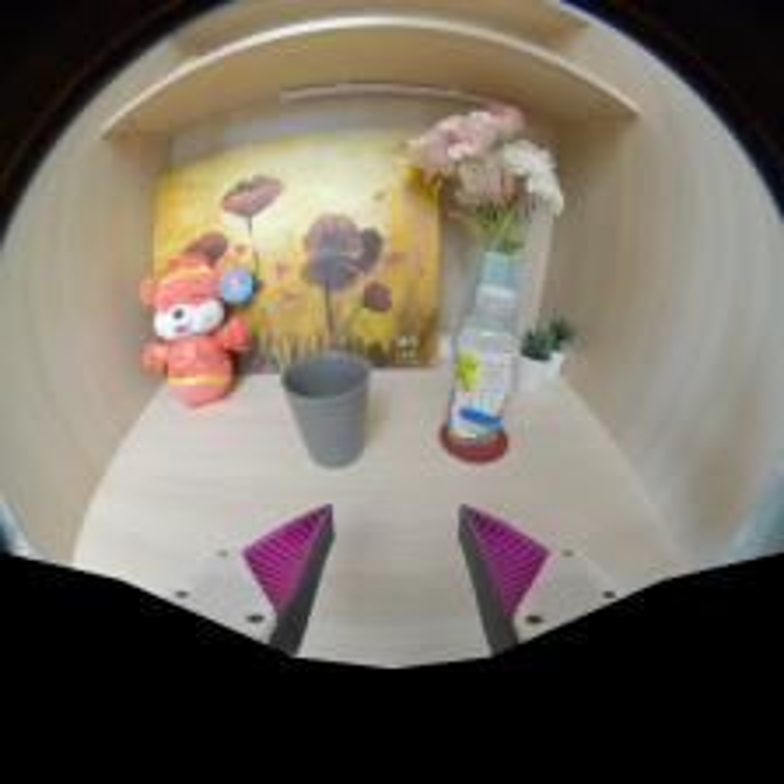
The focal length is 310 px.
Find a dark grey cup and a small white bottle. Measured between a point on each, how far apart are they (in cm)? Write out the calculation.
Dark grey cup: at (327, 404), depth ≈ 26.0 cm
Small white bottle: at (488, 351), depth ≈ 28.2 cm
Difference across the image ≈ 15.6 cm
Depth difference = 28.2 - 26.0 = 2.2 cm
Straight-line distance = sqrt(difference across the image^2 + depth difference^2) = sqrt(15.6^2 + 2.2^2) = 15.8 cm
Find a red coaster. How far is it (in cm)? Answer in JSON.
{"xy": [495, 449], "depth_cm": 35.4}
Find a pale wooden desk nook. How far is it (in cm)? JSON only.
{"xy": [183, 484], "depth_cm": 28.6}
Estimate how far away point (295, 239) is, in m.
0.402
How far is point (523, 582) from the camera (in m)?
0.080
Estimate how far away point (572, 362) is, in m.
0.472
